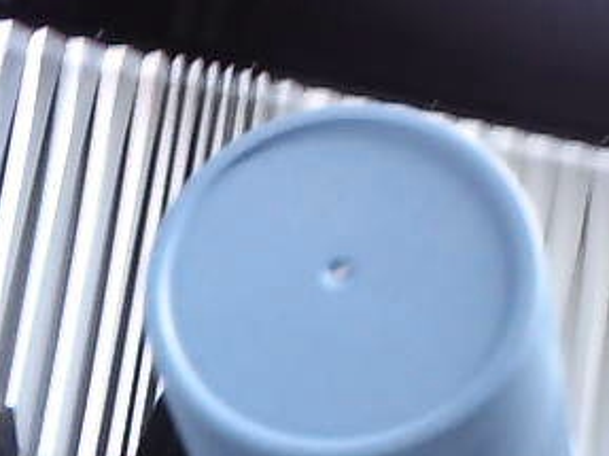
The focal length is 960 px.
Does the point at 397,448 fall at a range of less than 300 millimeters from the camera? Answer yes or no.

Yes

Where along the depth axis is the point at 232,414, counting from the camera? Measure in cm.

12.8 centimeters

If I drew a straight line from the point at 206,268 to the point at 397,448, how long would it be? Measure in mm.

39 millimeters

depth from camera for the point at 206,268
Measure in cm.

14.0 centimeters

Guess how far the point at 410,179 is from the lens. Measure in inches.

5.6 inches

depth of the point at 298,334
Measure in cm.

13.3 centimeters

